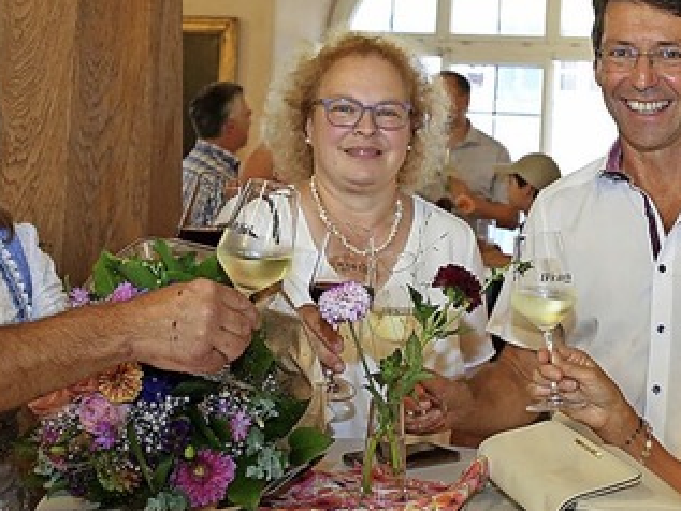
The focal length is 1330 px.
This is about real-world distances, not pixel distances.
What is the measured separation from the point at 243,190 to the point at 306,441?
391mm

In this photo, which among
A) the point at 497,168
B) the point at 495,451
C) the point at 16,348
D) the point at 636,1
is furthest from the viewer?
the point at 497,168

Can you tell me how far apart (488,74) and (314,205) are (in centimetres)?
697

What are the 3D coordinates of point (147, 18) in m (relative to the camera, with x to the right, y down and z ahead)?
(-0.46, -0.56, 3.10)

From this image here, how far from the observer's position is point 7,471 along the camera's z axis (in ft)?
7.23

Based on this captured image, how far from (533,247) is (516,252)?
0.03m

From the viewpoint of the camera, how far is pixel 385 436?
2.14 m

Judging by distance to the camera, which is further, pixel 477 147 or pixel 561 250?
pixel 477 147

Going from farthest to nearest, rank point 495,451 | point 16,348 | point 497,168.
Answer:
point 497,168
point 495,451
point 16,348

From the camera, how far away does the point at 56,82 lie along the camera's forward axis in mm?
3029

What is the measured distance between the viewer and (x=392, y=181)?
3.00 metres

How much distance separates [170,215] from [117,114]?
11.6 inches

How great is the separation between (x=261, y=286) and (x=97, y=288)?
0.78 feet

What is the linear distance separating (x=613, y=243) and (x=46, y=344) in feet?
4.79

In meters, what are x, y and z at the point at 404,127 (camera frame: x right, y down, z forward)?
(0.14, -0.29, 2.99)

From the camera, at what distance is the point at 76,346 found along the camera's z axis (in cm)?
172

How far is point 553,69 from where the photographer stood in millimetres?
9681

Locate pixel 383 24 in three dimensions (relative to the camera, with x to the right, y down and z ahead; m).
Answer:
(0.32, -1.70, 9.79)

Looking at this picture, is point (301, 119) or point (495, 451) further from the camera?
point (301, 119)

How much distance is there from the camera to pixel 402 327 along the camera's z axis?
204 cm

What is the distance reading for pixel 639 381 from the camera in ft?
9.04

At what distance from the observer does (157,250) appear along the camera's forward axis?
196 cm

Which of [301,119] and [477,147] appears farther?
[477,147]
